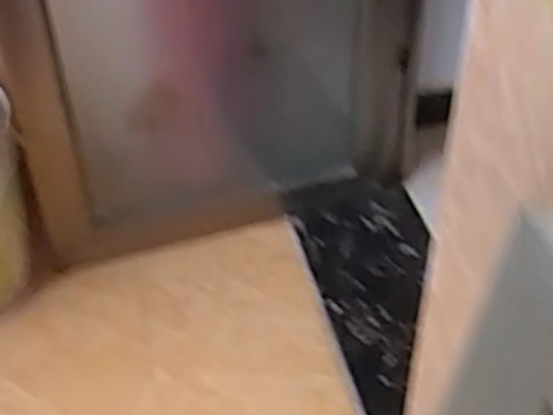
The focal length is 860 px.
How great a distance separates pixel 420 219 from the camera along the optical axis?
1668mm

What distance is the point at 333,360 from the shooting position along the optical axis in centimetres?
139.1

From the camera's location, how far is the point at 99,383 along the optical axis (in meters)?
1.38

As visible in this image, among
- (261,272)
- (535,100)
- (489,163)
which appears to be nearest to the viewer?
(535,100)

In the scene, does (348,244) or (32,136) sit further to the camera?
(348,244)

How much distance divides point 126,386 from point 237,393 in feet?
0.57

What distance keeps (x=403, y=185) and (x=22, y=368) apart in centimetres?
76.7

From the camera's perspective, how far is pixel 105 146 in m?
1.40

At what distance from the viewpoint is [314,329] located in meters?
1.46

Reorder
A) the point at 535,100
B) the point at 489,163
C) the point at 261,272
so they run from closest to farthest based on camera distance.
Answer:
the point at 535,100
the point at 489,163
the point at 261,272

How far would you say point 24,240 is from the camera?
1.47 m

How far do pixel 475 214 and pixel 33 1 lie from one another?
752mm

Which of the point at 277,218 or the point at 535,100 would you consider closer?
the point at 535,100

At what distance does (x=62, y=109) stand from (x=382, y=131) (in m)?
0.65

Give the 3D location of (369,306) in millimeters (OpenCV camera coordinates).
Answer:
(161, 170, 1471)

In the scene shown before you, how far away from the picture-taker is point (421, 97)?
178.8 centimetres

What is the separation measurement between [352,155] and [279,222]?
0.761 ft

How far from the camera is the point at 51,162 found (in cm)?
142.9

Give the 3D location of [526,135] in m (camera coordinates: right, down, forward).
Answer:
(0.192, -0.055, 0.641)

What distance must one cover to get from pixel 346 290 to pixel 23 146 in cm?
58.2

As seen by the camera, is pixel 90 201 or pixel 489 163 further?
pixel 90 201

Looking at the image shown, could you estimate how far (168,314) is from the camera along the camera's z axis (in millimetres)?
1476

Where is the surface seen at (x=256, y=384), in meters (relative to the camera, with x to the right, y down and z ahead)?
(-0.029, 0.279, 1.374)
